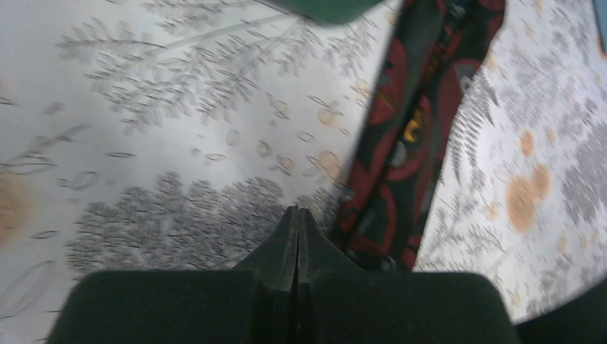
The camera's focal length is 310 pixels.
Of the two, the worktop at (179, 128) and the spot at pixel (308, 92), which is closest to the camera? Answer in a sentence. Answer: The worktop at (179, 128) is nearer.
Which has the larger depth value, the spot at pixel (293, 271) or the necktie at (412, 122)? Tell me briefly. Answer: The necktie at (412, 122), by depth.
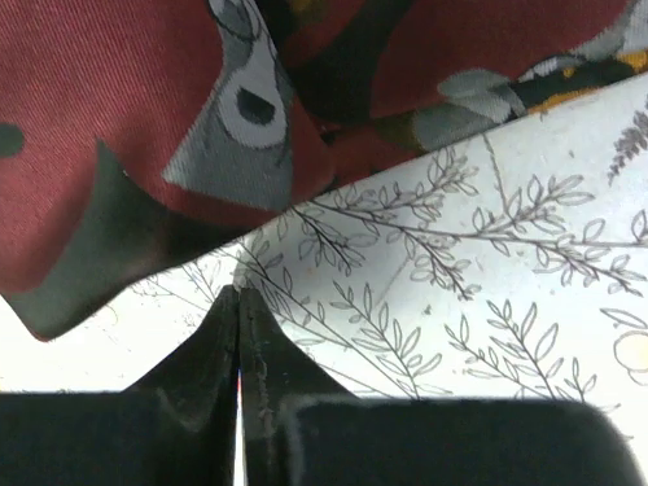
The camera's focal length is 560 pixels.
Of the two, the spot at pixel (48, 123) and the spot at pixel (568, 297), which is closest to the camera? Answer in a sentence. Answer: The spot at pixel (48, 123) is nearer.
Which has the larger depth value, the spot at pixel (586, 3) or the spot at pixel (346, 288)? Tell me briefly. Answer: The spot at pixel (346, 288), by depth.
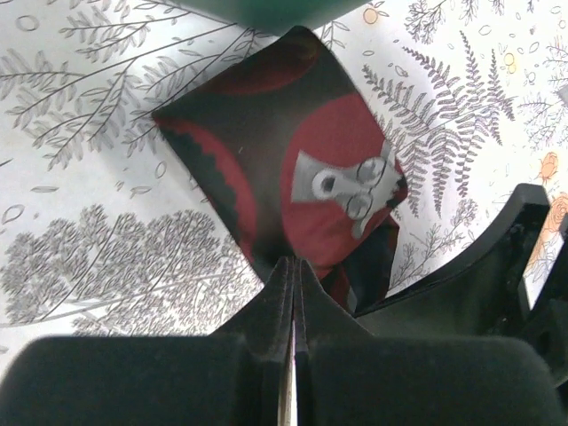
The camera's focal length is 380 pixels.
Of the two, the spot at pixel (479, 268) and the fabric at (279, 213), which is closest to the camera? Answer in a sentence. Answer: The fabric at (279, 213) is nearer.
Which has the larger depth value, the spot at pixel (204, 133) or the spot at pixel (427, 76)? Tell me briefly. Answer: The spot at pixel (427, 76), by depth.
